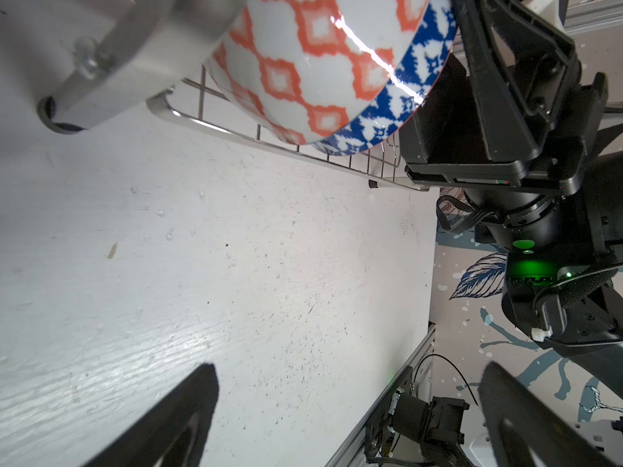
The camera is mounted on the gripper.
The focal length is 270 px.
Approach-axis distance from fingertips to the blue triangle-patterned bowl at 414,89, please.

6.7 centimetres

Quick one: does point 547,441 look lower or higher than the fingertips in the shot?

Lower

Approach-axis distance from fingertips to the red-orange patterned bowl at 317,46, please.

3.7 centimetres

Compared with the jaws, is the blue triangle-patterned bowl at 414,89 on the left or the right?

Right

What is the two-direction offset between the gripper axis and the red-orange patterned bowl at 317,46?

Left by 0.8 centimetres, then up by 9.5 centimetres

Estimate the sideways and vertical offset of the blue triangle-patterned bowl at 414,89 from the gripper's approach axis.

Right by 3.1 centimetres, then up by 8.2 centimetres

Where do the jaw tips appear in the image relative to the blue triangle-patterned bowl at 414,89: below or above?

Below

